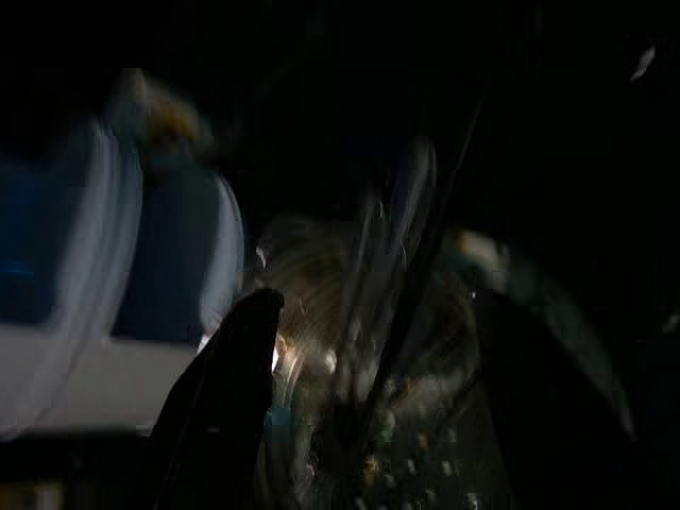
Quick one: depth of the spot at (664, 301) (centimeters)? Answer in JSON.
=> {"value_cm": 16.4}
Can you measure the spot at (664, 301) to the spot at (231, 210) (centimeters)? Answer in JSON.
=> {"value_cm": 29.5}
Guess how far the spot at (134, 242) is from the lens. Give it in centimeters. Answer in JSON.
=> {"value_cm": 29.0}
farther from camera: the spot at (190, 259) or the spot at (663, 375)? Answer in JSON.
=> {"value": "spot at (190, 259)"}
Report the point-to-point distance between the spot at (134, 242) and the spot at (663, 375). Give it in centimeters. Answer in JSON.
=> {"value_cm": 29.1}
